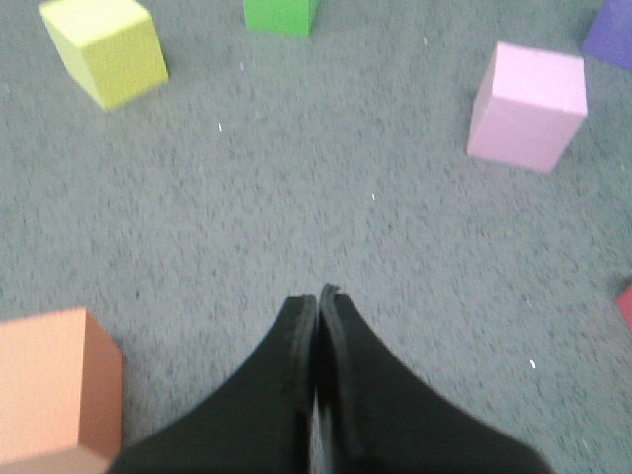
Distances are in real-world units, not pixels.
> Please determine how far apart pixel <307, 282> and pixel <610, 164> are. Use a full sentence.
A straight line from pixel <307, 282> to pixel <610, 164> would be 25.4 centimetres long.
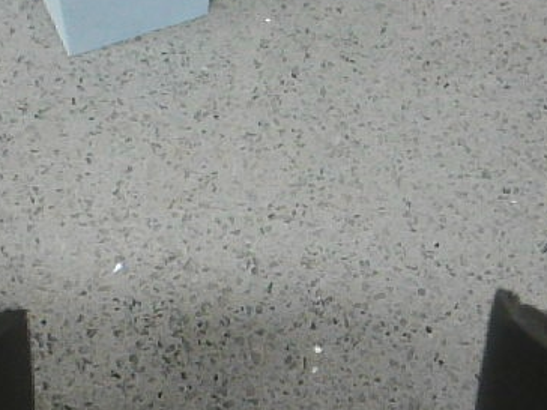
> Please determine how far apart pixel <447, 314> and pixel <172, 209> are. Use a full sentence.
A straight line from pixel <447, 314> to pixel <172, 209> would be 10.5 centimetres long.
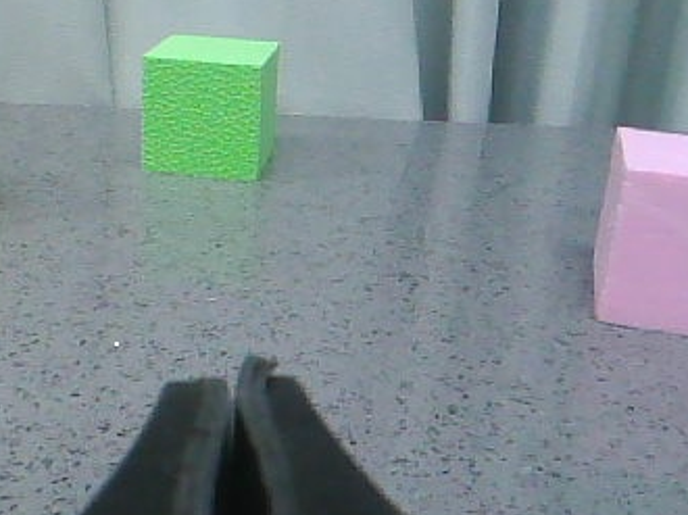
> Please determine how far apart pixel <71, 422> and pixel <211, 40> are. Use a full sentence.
A straight line from pixel <71, 422> to pixel <211, 40> would be 28.8 centimetres long.
